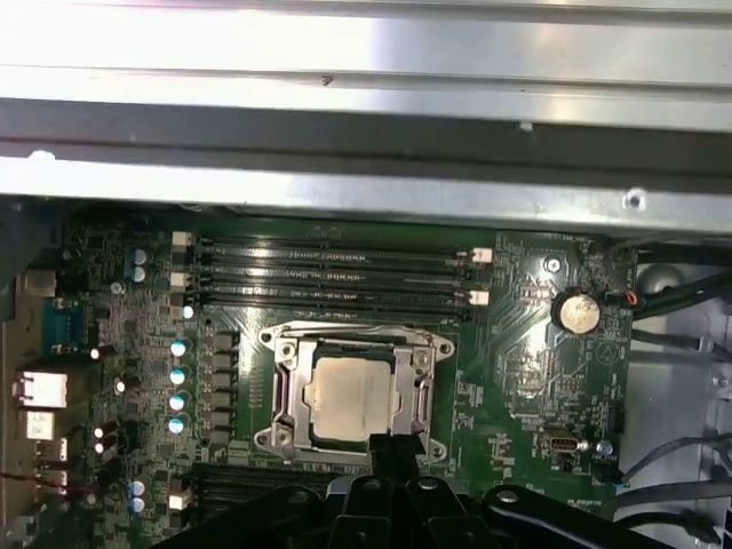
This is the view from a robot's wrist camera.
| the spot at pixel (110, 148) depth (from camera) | 3.5 inches |
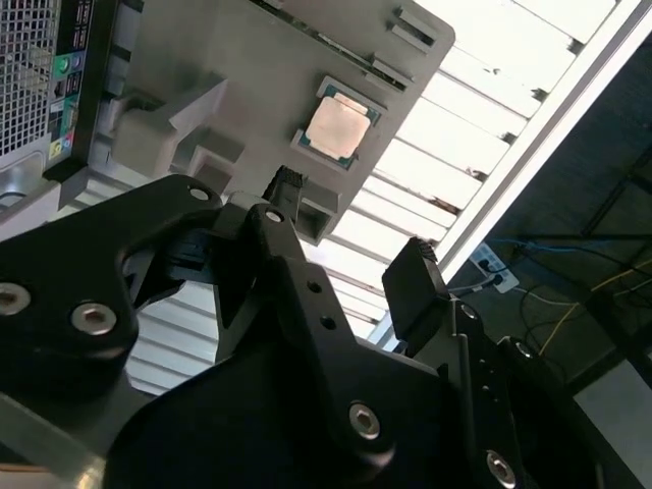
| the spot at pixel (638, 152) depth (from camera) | 45.3 inches |
